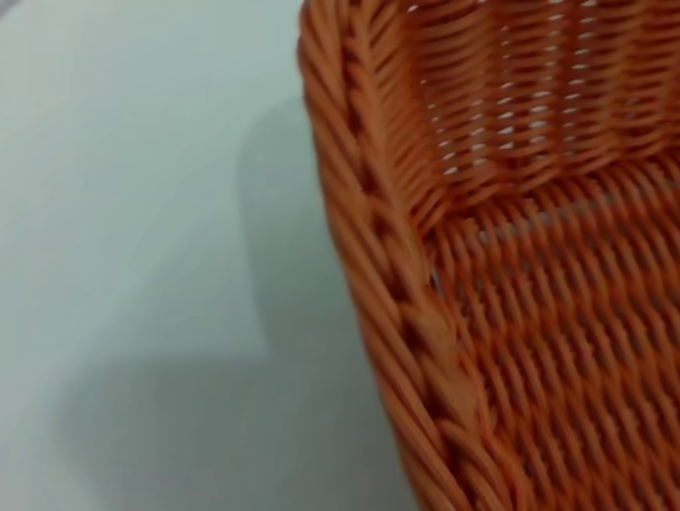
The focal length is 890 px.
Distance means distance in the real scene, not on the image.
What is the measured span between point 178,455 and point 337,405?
0.06 m

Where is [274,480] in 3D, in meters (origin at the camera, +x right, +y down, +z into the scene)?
(-0.023, 0.079, 0.315)

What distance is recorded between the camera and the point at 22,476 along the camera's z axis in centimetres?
32.1

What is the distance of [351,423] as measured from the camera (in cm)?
32.2

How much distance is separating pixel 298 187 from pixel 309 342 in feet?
0.22

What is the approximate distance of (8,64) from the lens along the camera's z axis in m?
0.39

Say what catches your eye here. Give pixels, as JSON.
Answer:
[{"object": "orange basket", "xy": [576, 292]}]

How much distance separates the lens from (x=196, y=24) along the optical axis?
1.286 ft

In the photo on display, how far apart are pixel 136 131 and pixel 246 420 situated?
13.3 centimetres

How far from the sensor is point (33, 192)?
36.8cm

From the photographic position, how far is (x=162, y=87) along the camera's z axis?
381 millimetres

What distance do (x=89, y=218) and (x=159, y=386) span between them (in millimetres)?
78

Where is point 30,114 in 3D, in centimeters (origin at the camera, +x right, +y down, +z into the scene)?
(-13.3, -6.1, 38.3)

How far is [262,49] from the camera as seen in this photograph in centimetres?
38.4

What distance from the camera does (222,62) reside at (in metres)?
0.38
